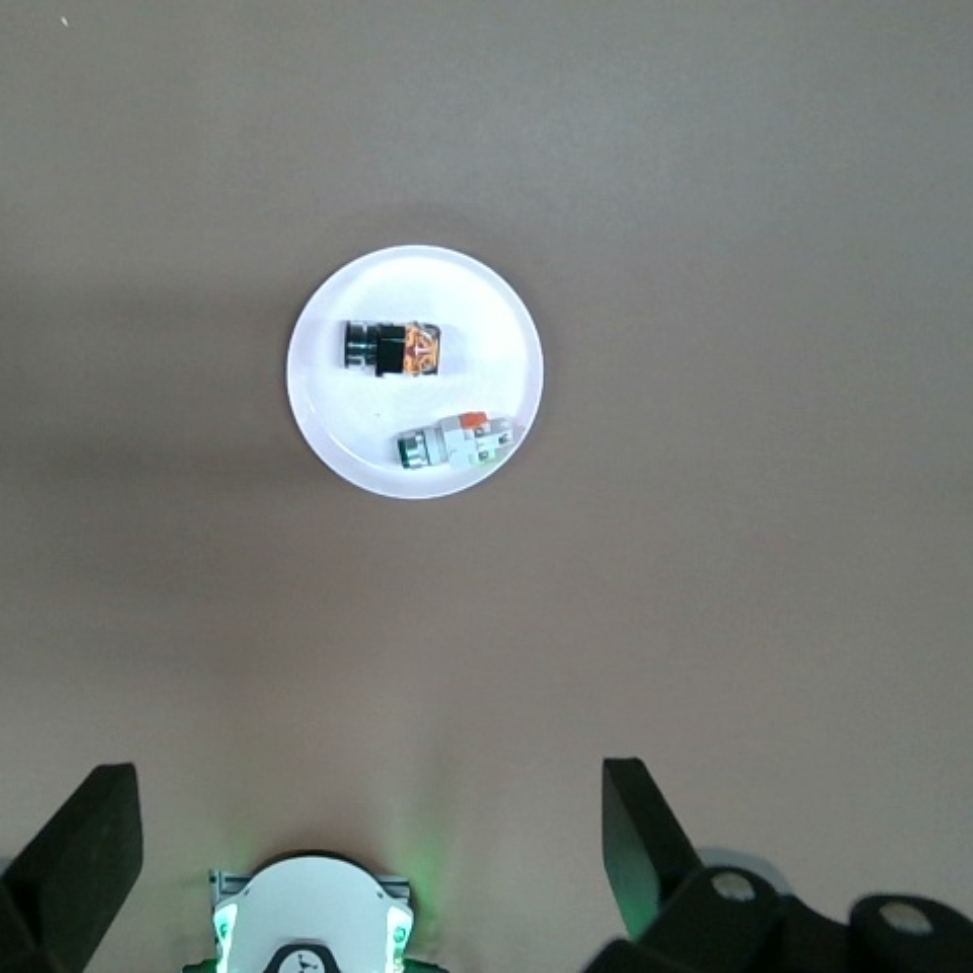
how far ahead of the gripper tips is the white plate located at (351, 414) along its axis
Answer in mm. Close to 433 millimetres.
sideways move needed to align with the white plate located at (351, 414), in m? Looks like 0.04 metres left.
